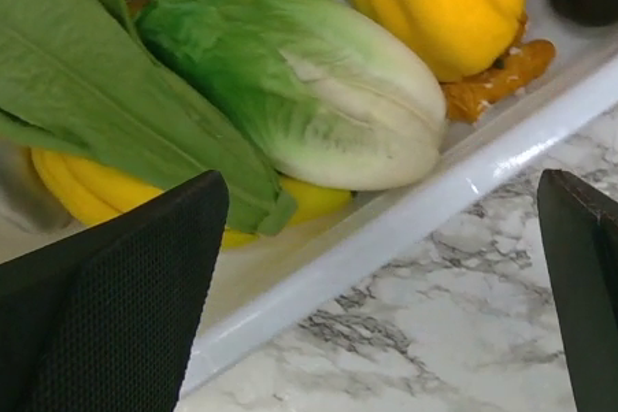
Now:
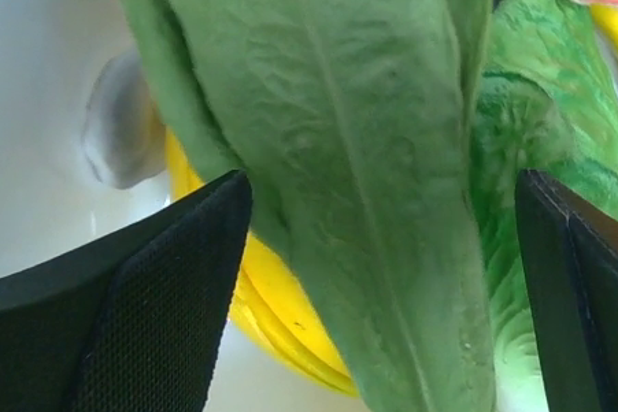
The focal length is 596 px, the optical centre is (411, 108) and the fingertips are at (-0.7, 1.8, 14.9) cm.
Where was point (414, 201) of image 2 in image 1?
[126, 80]
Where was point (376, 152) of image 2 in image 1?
[90, 69]
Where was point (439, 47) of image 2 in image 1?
[85, 5]
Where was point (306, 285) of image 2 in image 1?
[114, 164]
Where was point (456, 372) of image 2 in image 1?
[211, 146]
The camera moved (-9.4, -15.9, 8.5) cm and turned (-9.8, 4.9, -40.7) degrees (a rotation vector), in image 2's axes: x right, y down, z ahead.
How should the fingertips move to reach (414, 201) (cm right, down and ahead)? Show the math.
In image 1: (126, 80)
Lens distortion: small
Without the rotation = (126, 80) rotated by (9.8, -4.9, 40.7) degrees = (182, -236)
Parallax in y = -236 - 201 = -437 px
Pixels from centre = -236 - 108 = -344 px
Depth = (focal length · move down - pixels from centre · move ahead) / parallax = (596 · (-15.9) - (-344) · 8.5) / (-437) = (-9476.4 - (-2924)) / (-437) = -6552.4 / (-437) = 15.0 cm
Right of the camera = (x - centre x) · depth / focal length = (414 - 411) · 15.0 / 596 = 0.1 cm
Down from the camera = (y - centre y) · depth / focal length = (201 - 108) · 15.0 / 596 = 2.3 cm
From the fingertips = (right, down, depth) - fingertips = (0.1, 2.3, 15.0) - (-0.7, 1.8, 14.9) = (0.8, 0.5, 0.1) cm
Is that point where the fingertips would close? yes
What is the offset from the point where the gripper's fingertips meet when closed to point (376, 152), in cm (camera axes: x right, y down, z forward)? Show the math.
In image 1: (90, 69)
Lens distortion: small
Without the rotation = (90, 69) rotated by (9.8, -4.9, 40.7) degrees = (157, -275)
Parallax in y = -275 - 152 = -427 px
Pixels from centre = -275 - 108 = -383 px
Depth = (focal length · move down - pixels from centre · move ahead) / parallax = (596 · (-15.9) - (-383) · 8.5) / (-427) = (-9476.4 - (-3255.5)) / (-427) = -6220.9 / (-427) = 14.6 cm
Right of the camera = (x - centre x) · depth / focal length = (376 - 411) · 14.6 / 596 = -0.9 cm
Down from the camera = (y - centre y) · depth / focal length = (152 - 108) · 14.6 / 596 = 1.1 cm
From the fingertips = (right, down, depth) - fingertips = (-0.9, 1.1, 14.6) - (-0.7, 1.8, 14.9) = (-0.2, -0.7, -0.3) cm
Is that point where the fingertips would close? yes
